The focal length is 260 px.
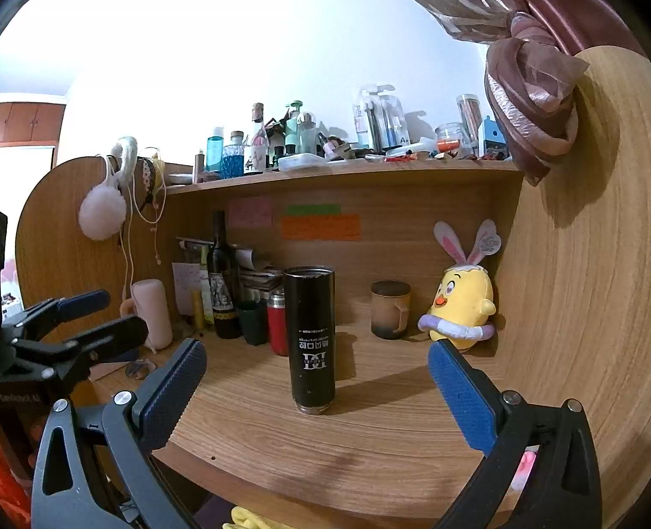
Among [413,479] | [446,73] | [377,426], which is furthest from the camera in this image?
[446,73]

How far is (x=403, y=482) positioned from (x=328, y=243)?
55.5cm

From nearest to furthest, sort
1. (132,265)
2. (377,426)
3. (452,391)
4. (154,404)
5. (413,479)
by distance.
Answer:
1. (154,404)
2. (452,391)
3. (413,479)
4. (377,426)
5. (132,265)

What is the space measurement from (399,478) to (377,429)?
0.298ft

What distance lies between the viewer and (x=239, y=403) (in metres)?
0.35

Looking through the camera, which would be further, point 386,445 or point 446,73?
point 446,73

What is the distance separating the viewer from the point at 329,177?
44.6 centimetres

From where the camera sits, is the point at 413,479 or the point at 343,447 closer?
the point at 413,479

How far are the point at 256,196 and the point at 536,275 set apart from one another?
68.3cm

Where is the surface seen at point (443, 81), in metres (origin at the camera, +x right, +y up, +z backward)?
(0.313, 0.477, -0.509)

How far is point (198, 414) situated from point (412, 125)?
74.8 cm

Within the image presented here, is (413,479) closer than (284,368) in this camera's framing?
Yes

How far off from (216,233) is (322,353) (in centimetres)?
38.7

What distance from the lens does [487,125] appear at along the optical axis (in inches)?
14.27

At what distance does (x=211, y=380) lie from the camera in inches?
16.04

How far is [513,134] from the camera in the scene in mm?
179

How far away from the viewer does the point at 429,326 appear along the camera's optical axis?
47.8cm

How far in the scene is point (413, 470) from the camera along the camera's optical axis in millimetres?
221

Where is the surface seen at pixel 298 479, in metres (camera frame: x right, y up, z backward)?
(-0.028, -0.240, -0.219)

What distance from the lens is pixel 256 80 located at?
651 mm

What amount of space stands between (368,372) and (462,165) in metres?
0.39

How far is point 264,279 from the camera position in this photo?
24.19 inches

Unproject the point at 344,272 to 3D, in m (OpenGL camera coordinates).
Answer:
(0.048, -0.021, -0.671)
